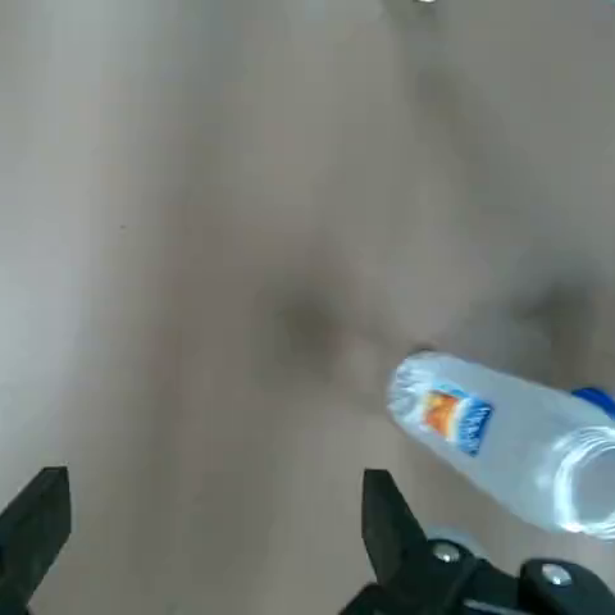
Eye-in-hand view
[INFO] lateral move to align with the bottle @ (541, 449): 0.189 m to the right.
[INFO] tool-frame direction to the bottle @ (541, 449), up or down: Down.
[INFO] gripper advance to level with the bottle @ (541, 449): 0.148 m.
